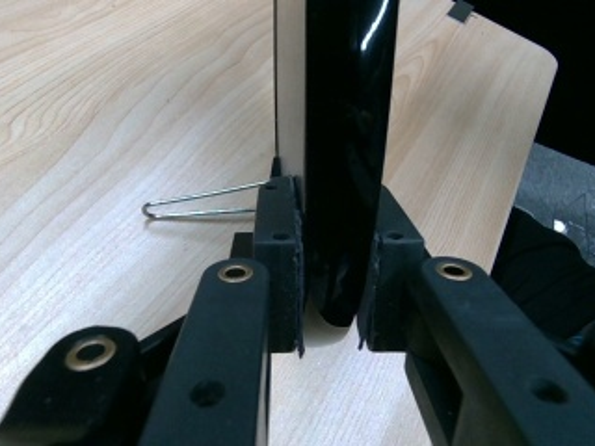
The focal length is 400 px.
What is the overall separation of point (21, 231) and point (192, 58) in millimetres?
173

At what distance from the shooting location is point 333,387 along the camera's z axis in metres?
0.19

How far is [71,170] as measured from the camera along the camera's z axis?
0.22 metres

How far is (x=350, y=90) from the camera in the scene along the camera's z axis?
73 millimetres

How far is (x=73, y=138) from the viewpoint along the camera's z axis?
9.19 inches

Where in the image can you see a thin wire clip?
(196, 201)

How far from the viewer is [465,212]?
0.27 metres

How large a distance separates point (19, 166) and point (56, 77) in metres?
0.08

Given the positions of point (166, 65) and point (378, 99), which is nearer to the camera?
point (378, 99)

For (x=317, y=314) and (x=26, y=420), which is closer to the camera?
(x=26, y=420)

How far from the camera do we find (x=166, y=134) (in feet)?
0.82

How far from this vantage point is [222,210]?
0.23 m

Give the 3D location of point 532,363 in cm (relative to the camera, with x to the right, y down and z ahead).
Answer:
(3.2, 1.9, 5.5)

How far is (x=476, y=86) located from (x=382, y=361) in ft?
0.92

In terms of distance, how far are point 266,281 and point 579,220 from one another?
4.951ft

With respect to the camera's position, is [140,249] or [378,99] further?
[140,249]

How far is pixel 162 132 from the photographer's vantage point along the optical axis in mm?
252

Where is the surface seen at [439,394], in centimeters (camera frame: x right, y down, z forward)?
(2.5, 3.1, 7.2)
